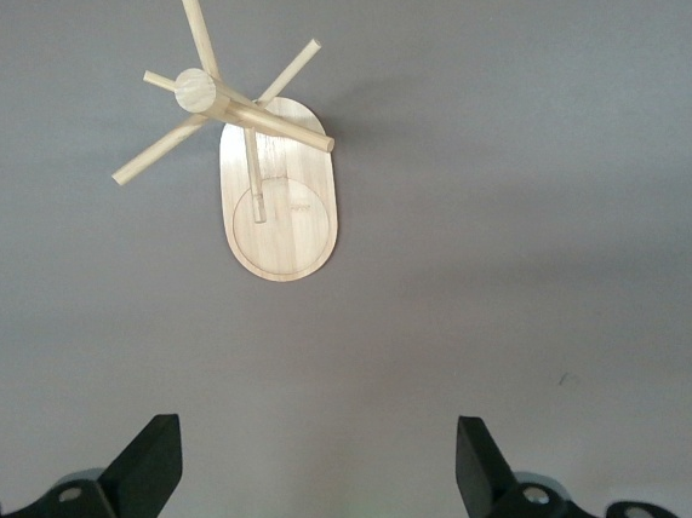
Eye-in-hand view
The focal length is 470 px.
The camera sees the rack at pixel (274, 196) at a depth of 56.8 centimeters.
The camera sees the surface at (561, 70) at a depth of 54.5 centimeters.
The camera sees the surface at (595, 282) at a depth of 59.7 centimeters.
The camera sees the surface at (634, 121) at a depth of 55.6 centimeters.
